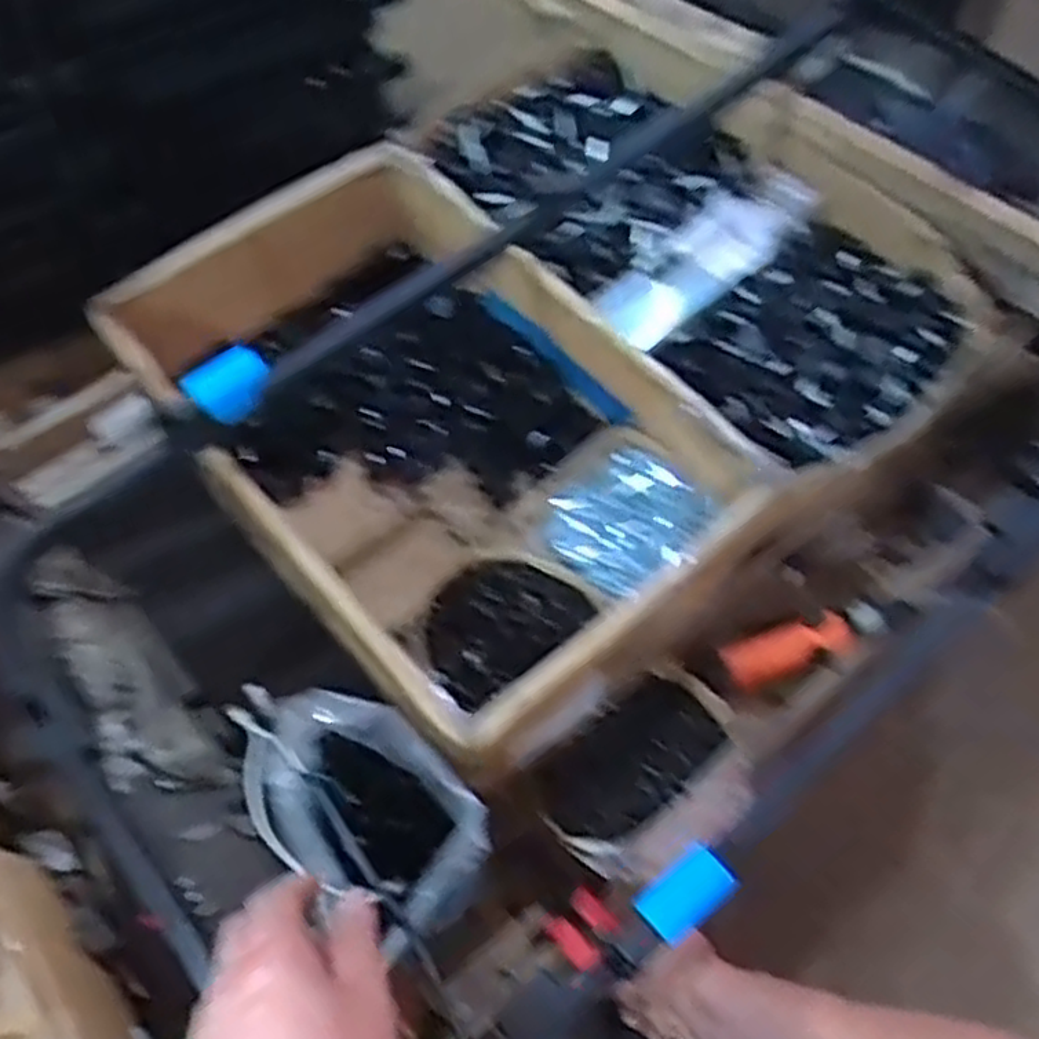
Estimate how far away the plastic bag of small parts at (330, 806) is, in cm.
69.8
